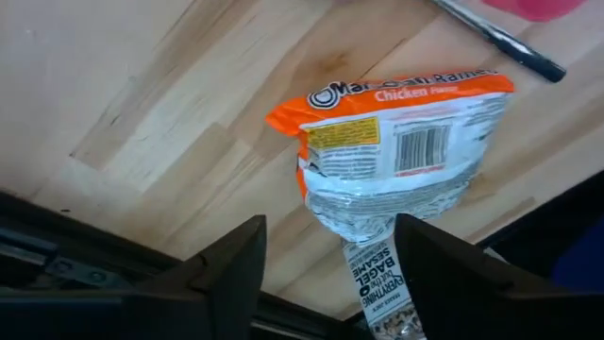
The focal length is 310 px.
(1) If someone meant to list the sesame bagel packet at pixel [377, 287] and the thin pen at pixel [500, 39] from left to right but mistakenly went right to left, which would they name first, the sesame bagel packet at pixel [377, 287] or the thin pen at pixel [500, 39]?
A. the thin pen B. the sesame bagel packet
Solution: A
(2) For someone looking through this camera's viewfinder, is the thin pen at pixel [500, 39] on their left or right?
A. right B. left
Solution: A
